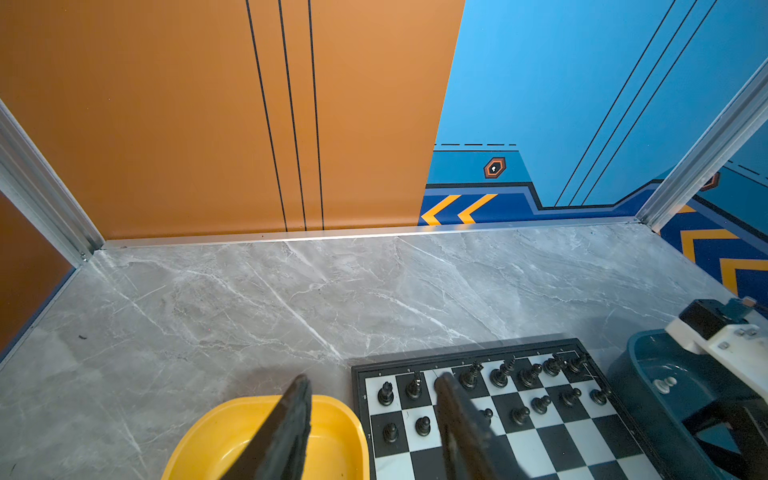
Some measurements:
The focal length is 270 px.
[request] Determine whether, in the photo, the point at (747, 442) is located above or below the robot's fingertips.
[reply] Below
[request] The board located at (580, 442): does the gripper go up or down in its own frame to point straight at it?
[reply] down
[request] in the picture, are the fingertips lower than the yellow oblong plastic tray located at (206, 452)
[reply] No
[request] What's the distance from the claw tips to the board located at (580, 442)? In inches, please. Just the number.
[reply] 13.1
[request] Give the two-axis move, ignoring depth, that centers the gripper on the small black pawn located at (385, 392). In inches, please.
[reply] right: 0.6 and down: 7.3
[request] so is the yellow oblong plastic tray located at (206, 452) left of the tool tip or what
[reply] Yes
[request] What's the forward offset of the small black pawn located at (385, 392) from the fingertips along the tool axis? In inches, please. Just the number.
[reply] 5.0
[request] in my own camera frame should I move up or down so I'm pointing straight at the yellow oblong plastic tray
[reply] down
